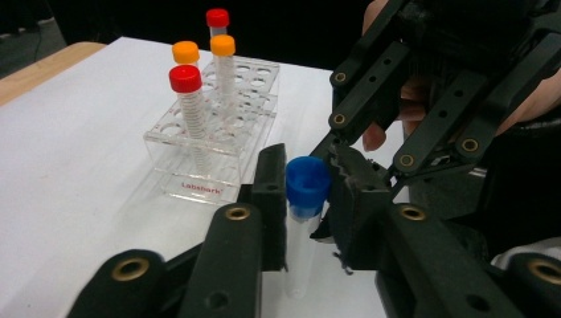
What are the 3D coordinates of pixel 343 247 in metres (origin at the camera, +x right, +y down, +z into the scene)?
(0.018, 0.025, 0.081)

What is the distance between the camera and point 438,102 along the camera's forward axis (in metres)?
0.12

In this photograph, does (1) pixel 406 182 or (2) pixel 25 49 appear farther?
(2) pixel 25 49

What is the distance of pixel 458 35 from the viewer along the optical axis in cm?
12.1

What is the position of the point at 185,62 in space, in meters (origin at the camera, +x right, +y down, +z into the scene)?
(-0.078, -0.080, 0.236)

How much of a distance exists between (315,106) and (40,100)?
0.36 meters

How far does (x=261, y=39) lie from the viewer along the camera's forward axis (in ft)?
3.00

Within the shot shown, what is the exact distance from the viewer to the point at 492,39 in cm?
11.4

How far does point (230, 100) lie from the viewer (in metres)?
0.28

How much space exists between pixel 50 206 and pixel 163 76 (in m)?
0.25

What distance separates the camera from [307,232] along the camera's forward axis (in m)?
0.11

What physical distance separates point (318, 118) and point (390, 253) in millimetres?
320

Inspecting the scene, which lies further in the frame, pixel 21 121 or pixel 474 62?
pixel 21 121

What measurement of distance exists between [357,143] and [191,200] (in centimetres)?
20.2

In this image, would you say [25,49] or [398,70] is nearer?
[398,70]

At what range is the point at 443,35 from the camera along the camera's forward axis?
124 millimetres

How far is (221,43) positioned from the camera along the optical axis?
9.73 inches
